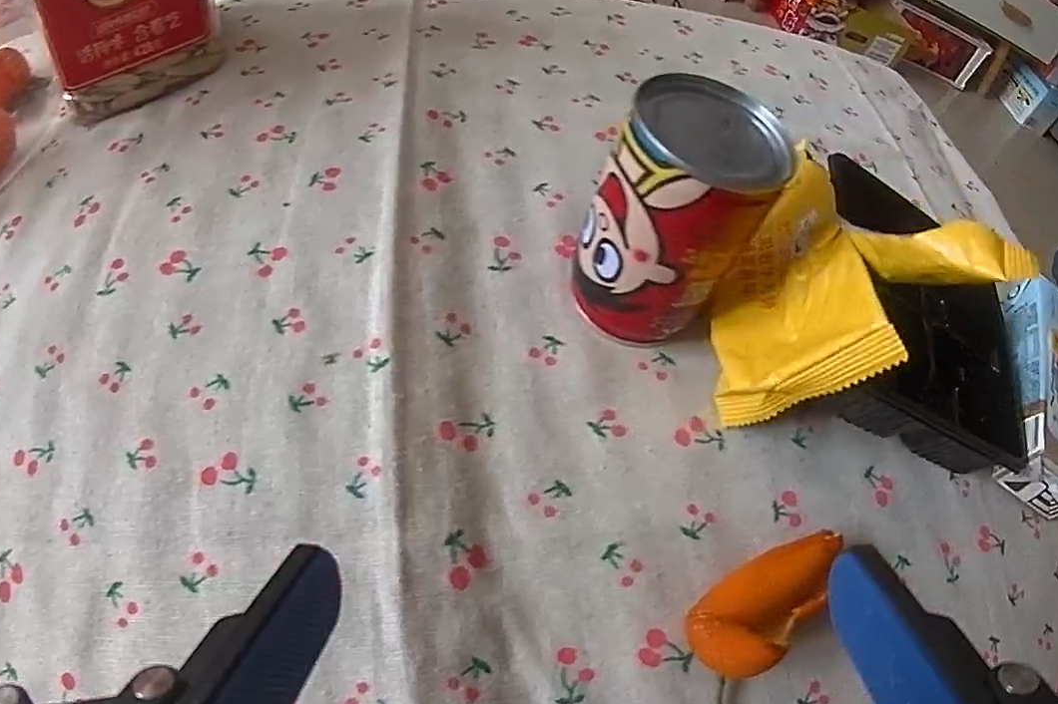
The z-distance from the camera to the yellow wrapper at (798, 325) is 8 inches.
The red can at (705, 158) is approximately 2 inches in width.
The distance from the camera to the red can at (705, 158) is 6 inches.
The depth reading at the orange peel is 6 inches.
